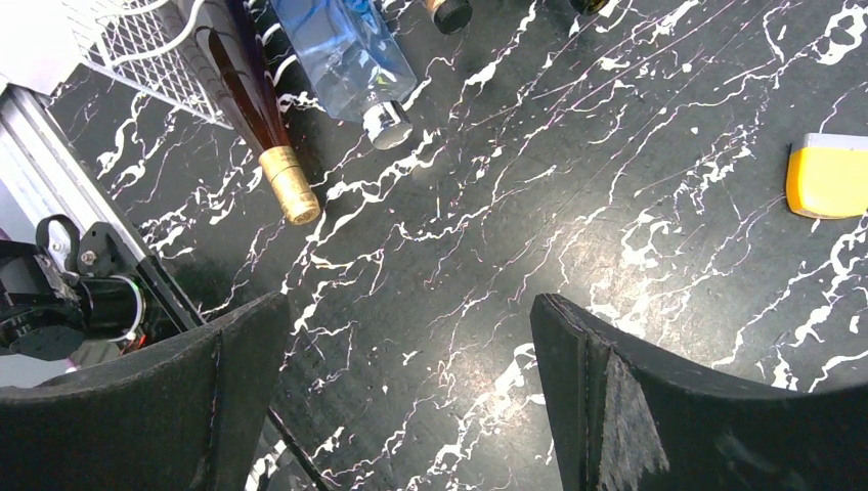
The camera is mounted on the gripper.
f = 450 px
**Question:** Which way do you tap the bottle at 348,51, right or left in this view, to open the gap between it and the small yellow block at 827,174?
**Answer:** Left

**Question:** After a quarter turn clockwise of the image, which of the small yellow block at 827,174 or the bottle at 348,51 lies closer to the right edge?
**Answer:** The bottle

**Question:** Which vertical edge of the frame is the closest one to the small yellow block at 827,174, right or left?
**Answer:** Right

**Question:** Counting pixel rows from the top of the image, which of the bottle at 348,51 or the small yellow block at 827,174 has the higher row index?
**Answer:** The small yellow block

